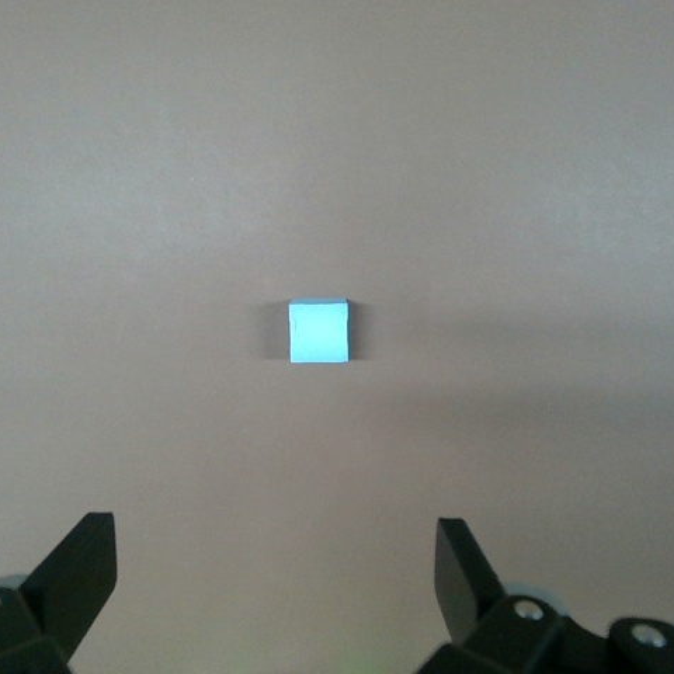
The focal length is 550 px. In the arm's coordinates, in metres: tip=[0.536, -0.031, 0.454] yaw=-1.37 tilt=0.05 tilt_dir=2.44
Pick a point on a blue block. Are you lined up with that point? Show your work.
Blue block: at (320, 340)
Going straight down, the gripper lands at: (316, 356)
Offset right in the image ≈ 0.005 m
Offset up in the image ≈ 0.017 m
Image right, in the arm's axes = (cos(yaw), sin(yaw)) = (cos(-1.37), sin(-1.37)) = (0.199, -0.980)
Image up, in the arm's axes = (-sin(yaw), cos(yaw)) = (0.980, 0.199)
Move = offset right × image right + offset up × image up = 0.005 × (0.199, -0.980) + 0.017 × (0.980, 0.199) = (0.018, -0.002) m
Goal = tip + move = (0.536, -0.031) + (0.018, -0.002) = (0.554, -0.033) m
Length of the move = √(0.018² + (-0.002)²) = 0.018 m
Lined up (within 0.02 m)? 0.018 < 0.02, so yes
